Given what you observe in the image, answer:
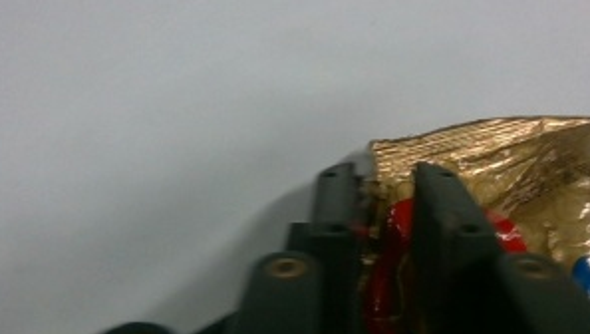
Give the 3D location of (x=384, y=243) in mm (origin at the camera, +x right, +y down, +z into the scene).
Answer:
(19, 16, 90)

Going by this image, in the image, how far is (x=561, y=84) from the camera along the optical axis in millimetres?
141

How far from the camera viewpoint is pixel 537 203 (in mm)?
93

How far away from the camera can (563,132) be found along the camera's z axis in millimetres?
102

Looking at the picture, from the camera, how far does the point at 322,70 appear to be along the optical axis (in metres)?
0.137

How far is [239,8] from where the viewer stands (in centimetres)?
14.8

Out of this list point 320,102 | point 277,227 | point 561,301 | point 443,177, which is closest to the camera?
point 561,301

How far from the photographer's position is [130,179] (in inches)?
4.55

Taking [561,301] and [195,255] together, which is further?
[195,255]

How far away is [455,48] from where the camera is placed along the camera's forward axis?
0.145 m

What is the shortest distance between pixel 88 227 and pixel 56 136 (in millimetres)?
29

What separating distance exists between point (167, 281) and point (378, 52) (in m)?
0.095

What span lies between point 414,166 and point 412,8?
0.081 metres

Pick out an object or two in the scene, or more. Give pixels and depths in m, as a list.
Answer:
- gold pouch (559, 217): 0.091 m

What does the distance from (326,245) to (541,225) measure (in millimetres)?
52

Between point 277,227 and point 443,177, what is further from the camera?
point 277,227

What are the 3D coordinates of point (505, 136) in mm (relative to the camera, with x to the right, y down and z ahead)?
(52, -8, 101)

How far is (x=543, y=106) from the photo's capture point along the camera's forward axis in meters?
0.135
